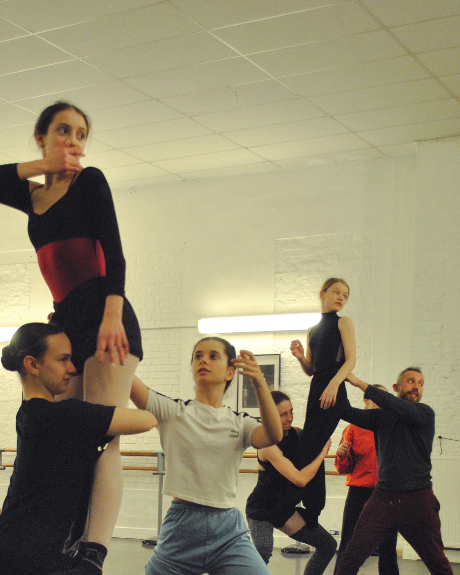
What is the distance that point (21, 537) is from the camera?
2295 millimetres

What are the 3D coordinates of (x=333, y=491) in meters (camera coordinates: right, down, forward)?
(1.19, 2.36, 8.65)

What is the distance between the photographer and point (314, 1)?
5645 millimetres

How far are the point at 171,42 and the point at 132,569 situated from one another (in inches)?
191

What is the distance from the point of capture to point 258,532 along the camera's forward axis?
4.98 metres

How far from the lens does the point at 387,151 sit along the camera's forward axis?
8.81 m

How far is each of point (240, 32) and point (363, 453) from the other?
3890mm

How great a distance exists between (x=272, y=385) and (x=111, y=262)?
7034 millimetres

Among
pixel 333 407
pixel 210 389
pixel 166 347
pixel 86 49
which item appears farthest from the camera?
pixel 166 347

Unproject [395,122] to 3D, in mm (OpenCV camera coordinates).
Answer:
(1770, -1761, 8008)

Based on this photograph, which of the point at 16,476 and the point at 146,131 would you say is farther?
the point at 146,131

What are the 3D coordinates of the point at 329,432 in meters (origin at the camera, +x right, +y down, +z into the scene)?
(0.70, 1.01, 5.25)

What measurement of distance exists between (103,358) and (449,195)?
6692 mm

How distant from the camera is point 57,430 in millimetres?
2389

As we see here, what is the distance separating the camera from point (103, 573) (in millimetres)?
6836

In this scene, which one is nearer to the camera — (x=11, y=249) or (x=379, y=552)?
(x=379, y=552)

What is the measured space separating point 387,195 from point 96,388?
696 cm

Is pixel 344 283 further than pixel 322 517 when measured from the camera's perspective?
No

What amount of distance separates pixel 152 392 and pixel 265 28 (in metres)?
3.84

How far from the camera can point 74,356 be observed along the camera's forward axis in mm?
2469

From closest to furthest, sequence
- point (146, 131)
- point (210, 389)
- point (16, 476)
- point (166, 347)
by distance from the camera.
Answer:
point (16, 476) → point (210, 389) → point (146, 131) → point (166, 347)

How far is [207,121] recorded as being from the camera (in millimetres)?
8109

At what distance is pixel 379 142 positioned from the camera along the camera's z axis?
28.1 ft
